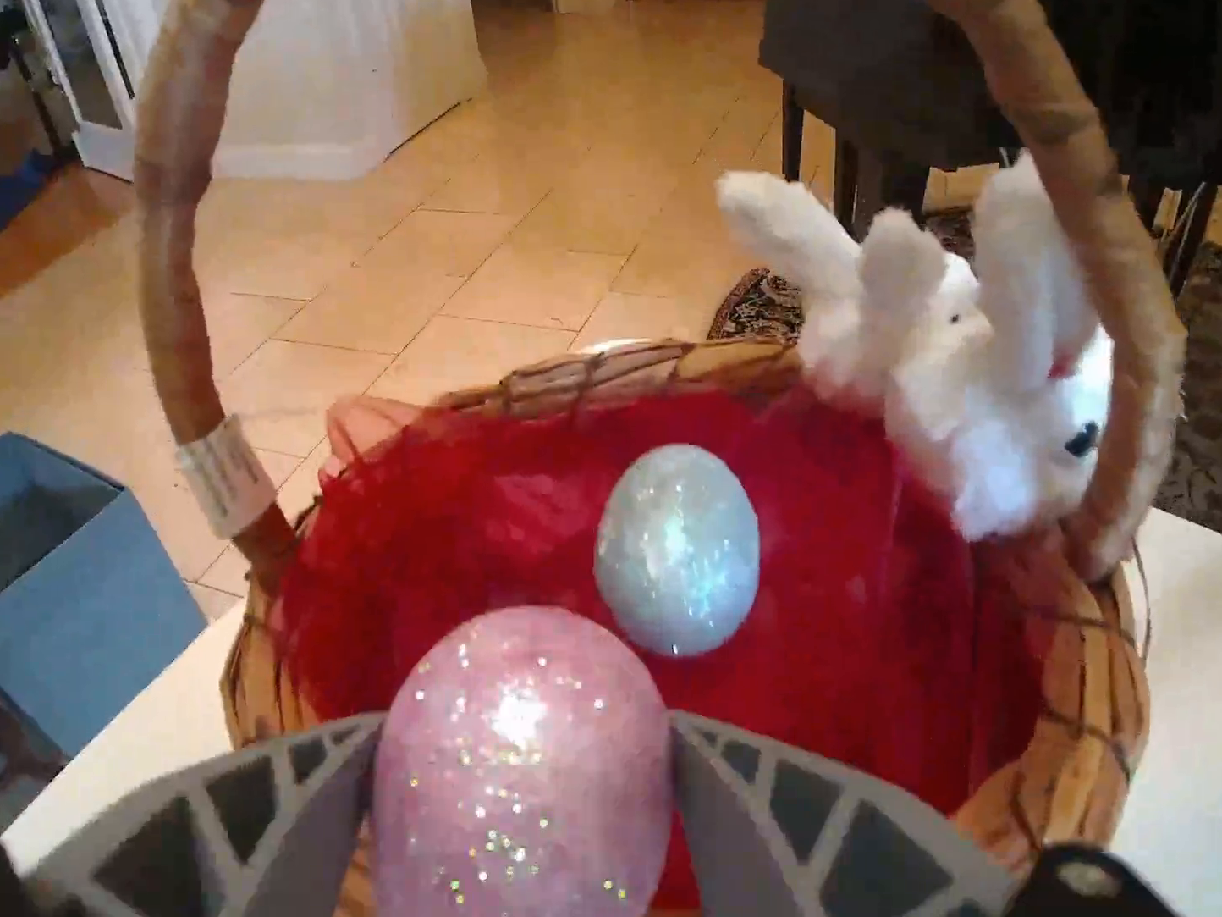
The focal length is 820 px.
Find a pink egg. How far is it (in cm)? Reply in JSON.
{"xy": [521, 816], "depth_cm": 10.6}
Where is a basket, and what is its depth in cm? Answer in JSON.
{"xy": [1086, 715], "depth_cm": 17.3}
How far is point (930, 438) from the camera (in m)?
0.201
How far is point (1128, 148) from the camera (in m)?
0.873
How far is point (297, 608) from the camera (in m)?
0.221
